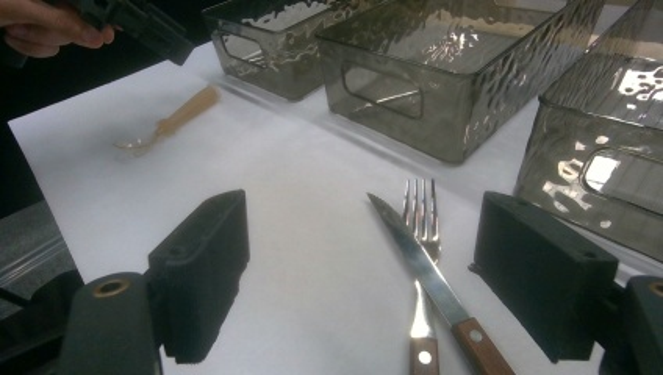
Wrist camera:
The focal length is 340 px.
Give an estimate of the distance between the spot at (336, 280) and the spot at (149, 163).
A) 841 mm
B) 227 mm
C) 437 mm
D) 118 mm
B)
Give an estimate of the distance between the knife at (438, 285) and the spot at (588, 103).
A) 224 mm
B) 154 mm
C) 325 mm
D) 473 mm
A)
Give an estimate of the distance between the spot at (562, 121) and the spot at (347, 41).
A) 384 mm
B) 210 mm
B)
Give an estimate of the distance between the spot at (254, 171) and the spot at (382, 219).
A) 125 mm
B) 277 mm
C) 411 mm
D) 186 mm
A)
